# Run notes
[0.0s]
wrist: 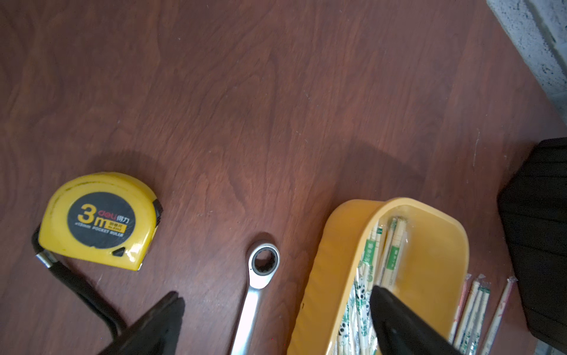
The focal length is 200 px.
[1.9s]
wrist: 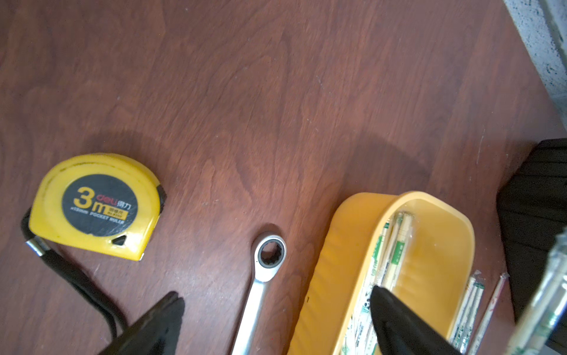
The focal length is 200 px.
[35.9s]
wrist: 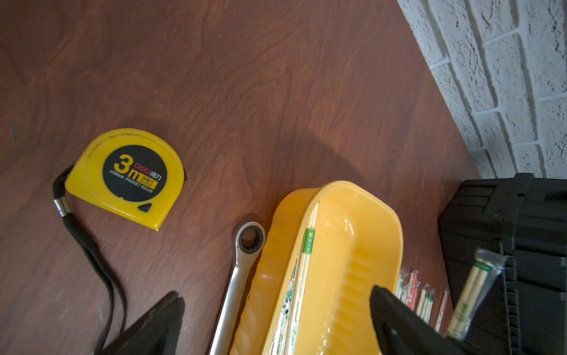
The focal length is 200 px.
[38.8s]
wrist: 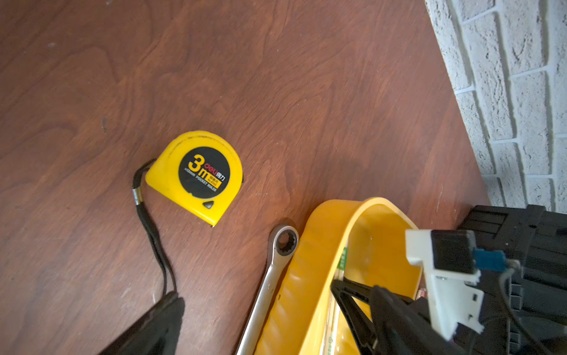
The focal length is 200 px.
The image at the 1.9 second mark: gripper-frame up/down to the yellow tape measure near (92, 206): up: 2.5 cm
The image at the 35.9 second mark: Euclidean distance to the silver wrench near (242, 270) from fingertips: 10.7 cm
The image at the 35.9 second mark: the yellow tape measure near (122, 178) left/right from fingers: left: 10.0 cm
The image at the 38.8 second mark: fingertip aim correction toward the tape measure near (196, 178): left: 5.8 cm and up: 2.7 cm
